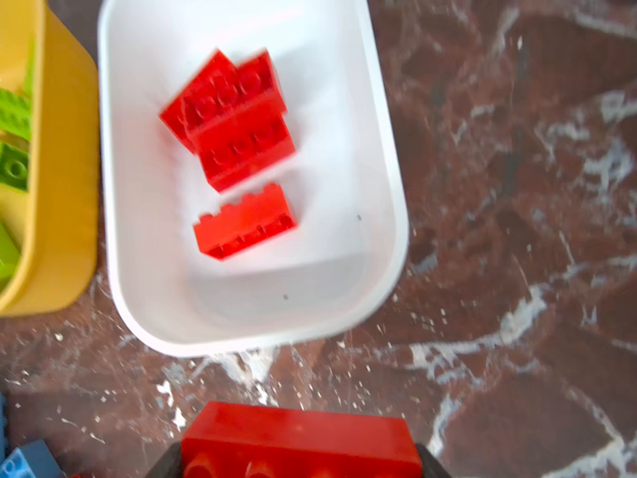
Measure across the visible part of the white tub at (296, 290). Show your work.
Real size ~ 16.5 cm
Opposite edges: (103, 180), (398, 165)
Size in the image = sqrt((398 - 103)**2 + (180 - 165)**2) = 295 px
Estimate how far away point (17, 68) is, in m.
0.295
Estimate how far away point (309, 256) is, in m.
0.219
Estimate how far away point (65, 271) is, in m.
0.224
